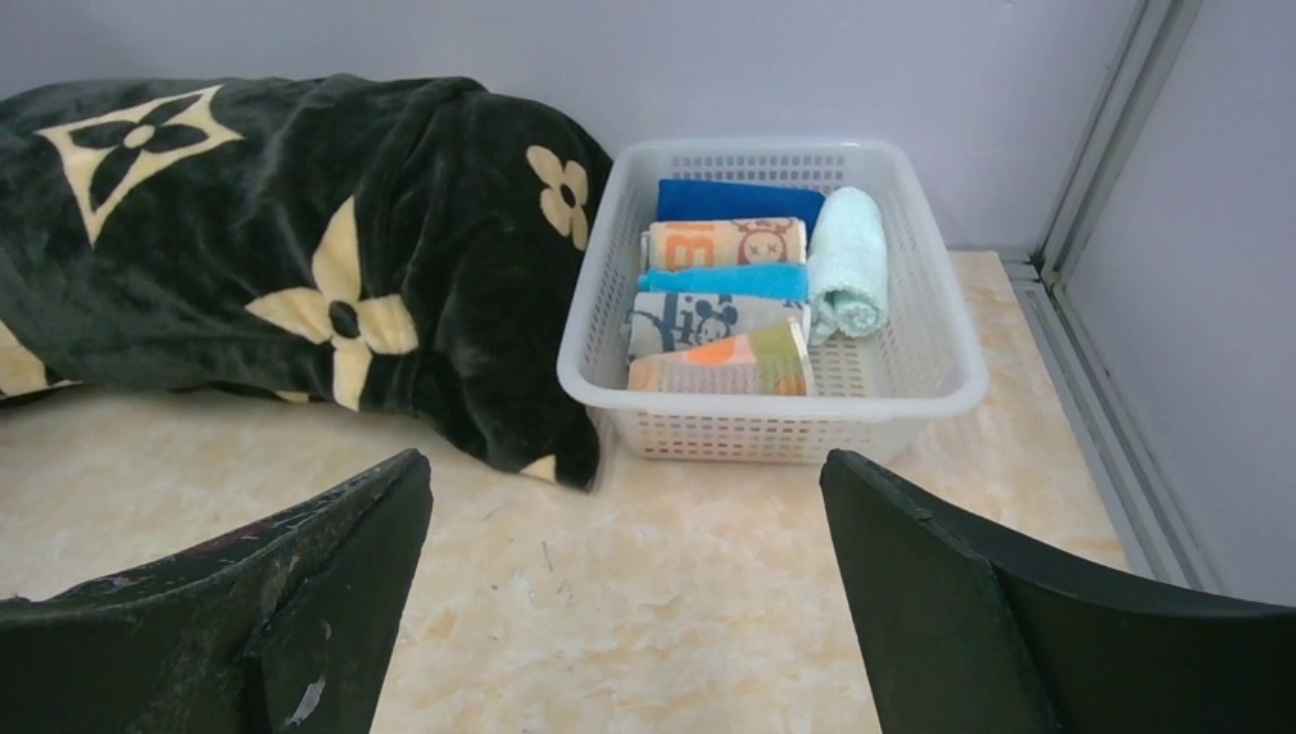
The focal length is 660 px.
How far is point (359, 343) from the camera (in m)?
0.461
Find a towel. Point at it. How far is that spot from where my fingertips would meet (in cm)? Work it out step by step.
Where the fingertips would meet: pixel (630, 463), depth ≈ 14.9 cm
Towel: pixel (848, 240), depth ≈ 54.1 cm
Ahead = object depth − fingertip depth = 54.1 − 14.9 = 39.2 cm
Right of the fingertips ≈ 16.8 cm
Down from the fingertips ≈ -12.8 cm
Straight-line distance = √(ahead² + right² + down²) = √(39.2² + 16.8² + (-12.8)²) = 44.5 cm
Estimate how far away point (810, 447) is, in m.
0.448
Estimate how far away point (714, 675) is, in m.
0.380
